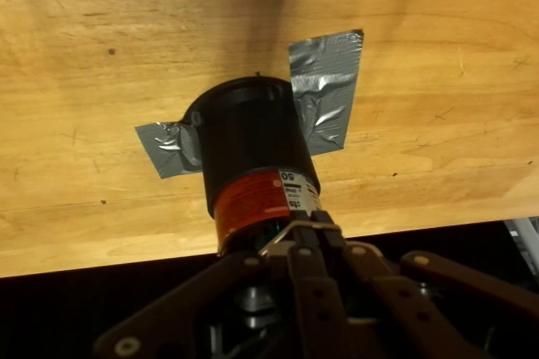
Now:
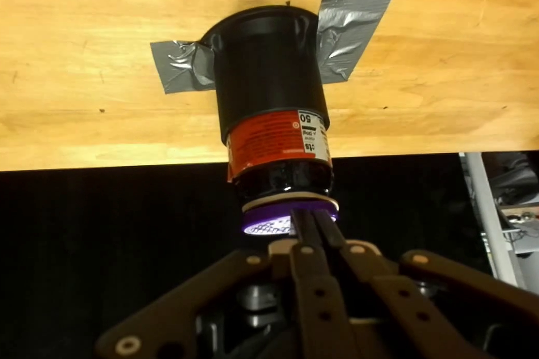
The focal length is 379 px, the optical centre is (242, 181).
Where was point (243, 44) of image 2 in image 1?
[219, 115]
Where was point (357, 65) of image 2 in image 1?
[348, 131]
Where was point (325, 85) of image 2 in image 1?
[321, 154]
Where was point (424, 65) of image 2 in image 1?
[420, 124]
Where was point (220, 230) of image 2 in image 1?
hidden
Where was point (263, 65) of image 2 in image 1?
[238, 132]
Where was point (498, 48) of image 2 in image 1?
[495, 98]
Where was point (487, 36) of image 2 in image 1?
[477, 85]
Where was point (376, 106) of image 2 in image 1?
[385, 173]
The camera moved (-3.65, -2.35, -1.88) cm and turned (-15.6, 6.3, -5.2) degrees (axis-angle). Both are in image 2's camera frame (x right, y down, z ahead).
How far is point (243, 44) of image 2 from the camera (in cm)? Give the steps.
Match in image 1: (219, 115)
Lens distortion: small
Corrected for the turn = (219, 115) rotated by (15.6, -6.3, 5.2) degrees = (184, -5)
Disparity in x = 184 - 243 = -59 px
Pixels from centre = 184 - 242 = -58 px
Depth = (focal length * move right - pixels from centre * move ahead) / disparity = (379 * (-3.65) - (-58) * (-1.88)) / (-59) = (-1383.35 - 109.04) / (-59) = -1492.39 / (-59) = 25.3 cm
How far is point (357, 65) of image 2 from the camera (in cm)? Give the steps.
Match in image 1: (348, 131)
Lens distortion: small
Corrected for the turn = (348, 131) rotated by (15.6, -6.3, 5.2) degrees = (319, 31)
Disparity in x = 319 - 357 = -38 px
Pixels from centre = 319 - 242 = 77 px
Depth = (focal length * move right - pixels from centre * move ahead) / disparity = (379 * (-3.65) - 77 * (-1.88)) / (-38) = (-1383.35 - (-144.76)) / (-38) = -1238.59 / (-38) = 32.6 cm
